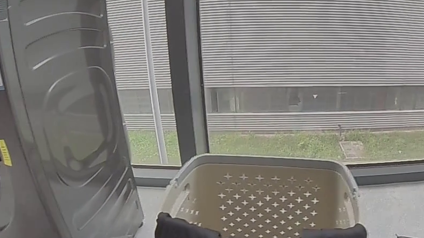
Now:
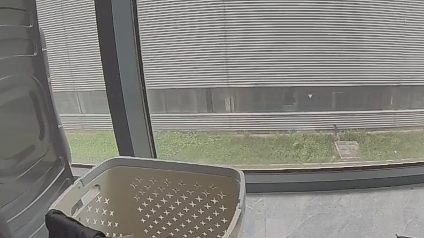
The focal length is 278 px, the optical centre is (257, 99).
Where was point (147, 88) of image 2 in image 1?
[203, 86]
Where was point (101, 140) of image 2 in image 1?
[144, 140]
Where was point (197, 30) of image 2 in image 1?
[262, 28]
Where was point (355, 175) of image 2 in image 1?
[402, 170]
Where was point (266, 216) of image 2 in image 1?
hidden
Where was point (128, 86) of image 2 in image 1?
[193, 84]
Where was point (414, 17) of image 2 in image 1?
out of view
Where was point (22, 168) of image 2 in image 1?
[93, 169]
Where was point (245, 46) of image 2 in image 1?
[309, 44]
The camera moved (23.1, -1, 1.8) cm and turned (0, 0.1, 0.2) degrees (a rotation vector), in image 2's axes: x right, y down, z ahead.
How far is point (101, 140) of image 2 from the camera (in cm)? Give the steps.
Match in image 1: (144, 140)
Lens distortion: too large to triangulate
Estimated depth ≈ 109.8 cm
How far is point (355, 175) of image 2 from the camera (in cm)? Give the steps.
Match in image 1: (402, 170)
Lens distortion: too large to triangulate
Estimated depth ≈ 110.0 cm
